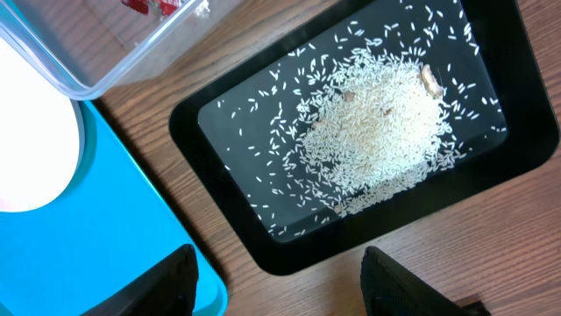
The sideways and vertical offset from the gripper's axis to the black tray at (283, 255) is 0.5 cm right and 14.4 cm down.
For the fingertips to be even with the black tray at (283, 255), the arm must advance 15.3 cm.
